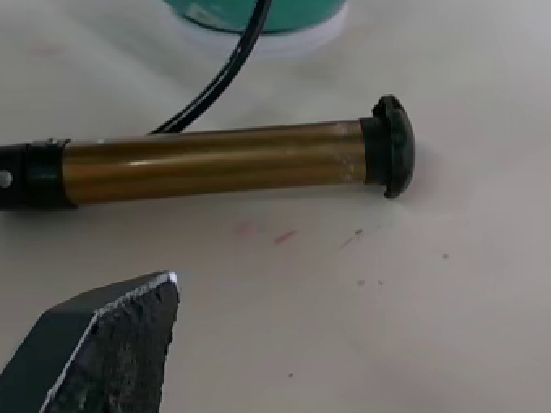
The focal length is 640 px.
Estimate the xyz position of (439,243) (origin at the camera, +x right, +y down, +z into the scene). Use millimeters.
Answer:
(72, 16, 270)

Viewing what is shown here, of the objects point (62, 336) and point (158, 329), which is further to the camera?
point (158, 329)

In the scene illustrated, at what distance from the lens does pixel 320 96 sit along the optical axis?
1.188 ft

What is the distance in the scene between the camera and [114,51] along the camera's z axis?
0.421m

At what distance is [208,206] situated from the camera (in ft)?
0.981

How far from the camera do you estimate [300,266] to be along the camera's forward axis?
26.9 centimetres

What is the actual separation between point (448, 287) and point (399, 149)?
0.206ft

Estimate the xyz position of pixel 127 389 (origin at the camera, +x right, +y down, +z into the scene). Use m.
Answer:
(-0.018, 0.023, 0.079)

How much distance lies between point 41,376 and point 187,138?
228mm

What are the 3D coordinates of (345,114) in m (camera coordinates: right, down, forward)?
(0.039, -0.050, 0.347)

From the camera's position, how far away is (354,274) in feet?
0.860

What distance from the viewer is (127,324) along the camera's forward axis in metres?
0.080

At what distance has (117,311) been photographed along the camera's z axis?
78mm

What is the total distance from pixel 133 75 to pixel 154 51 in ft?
0.097

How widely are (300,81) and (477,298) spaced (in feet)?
0.598

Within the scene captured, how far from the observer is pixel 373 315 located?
9.67 inches

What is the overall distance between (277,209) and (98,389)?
225mm

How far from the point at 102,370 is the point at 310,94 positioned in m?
0.306

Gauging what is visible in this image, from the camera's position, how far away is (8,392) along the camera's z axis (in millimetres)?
64
